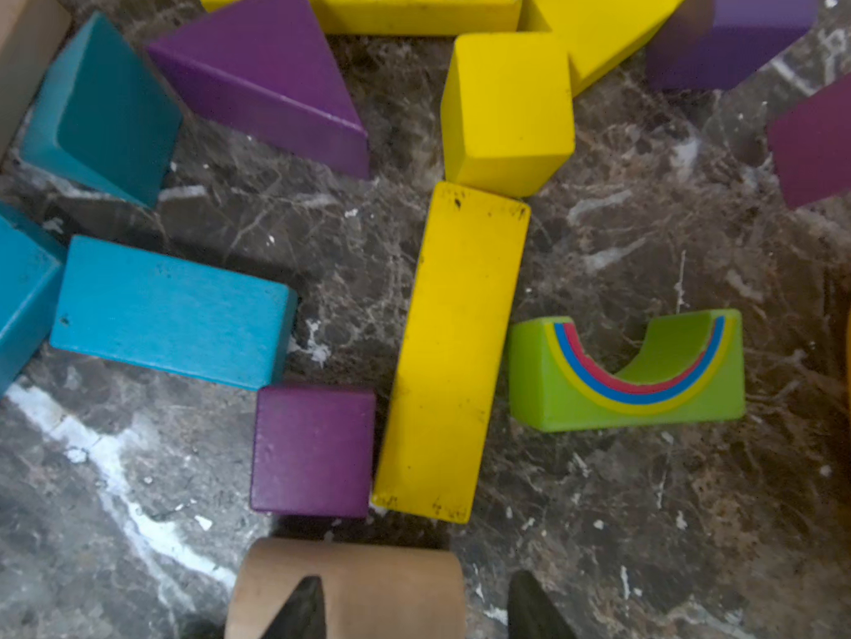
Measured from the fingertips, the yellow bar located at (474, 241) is 8.8 cm away.
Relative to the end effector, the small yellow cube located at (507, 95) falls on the right.
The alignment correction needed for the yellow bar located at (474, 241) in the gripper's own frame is 1.6 cm right and 6.1 cm up.
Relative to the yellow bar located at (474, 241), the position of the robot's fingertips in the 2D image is lower.
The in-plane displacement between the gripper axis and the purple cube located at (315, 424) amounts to 2.6 cm left and 2.7 cm up.
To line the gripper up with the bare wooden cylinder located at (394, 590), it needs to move 0.6 cm left.
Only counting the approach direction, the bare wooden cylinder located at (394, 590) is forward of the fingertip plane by 1.1 cm.
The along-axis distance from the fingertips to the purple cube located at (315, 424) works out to 2.4 cm.
